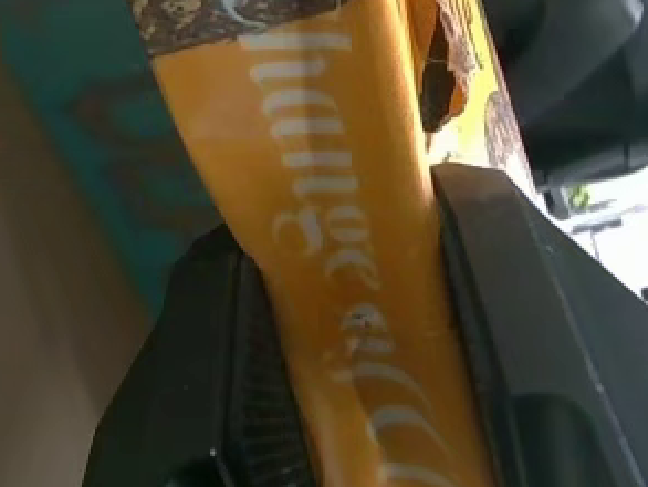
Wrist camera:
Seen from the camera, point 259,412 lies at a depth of 0.073 meters.
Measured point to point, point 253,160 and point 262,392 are 0.020 meters apart.
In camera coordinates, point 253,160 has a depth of 0.076 meters.
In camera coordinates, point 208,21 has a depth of 0.073 meters.
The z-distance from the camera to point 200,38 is 0.074 meters.
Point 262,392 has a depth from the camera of 0.074 meters.
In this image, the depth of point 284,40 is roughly 0.072 meters.
